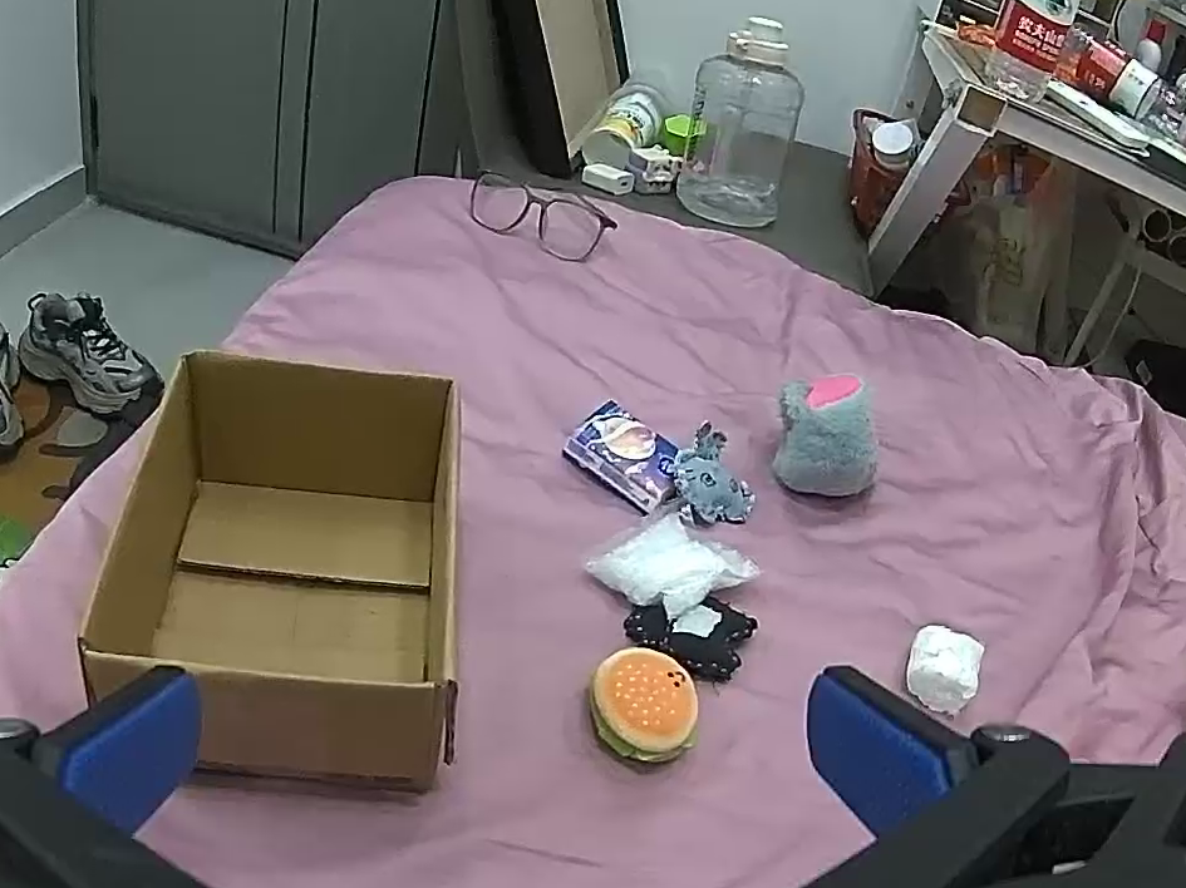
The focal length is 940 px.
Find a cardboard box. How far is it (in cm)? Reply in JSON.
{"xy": [283, 541], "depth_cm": 51.5}
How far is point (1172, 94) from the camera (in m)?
0.80
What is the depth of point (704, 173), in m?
0.99
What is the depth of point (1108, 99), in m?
0.84
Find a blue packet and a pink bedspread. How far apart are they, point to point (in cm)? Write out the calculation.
Blue packet: at (618, 449), depth ≈ 59.2 cm
Pink bedspread: at (1043, 512), depth ≈ 62.3 cm
Difference across the image ≈ 33.8 cm
Depth difference = 62.3 - 59.2 = 3.1 cm
Distance = √(difference across the image² + depth difference²) = √(33.8² + 3.1²) = 33.9 cm
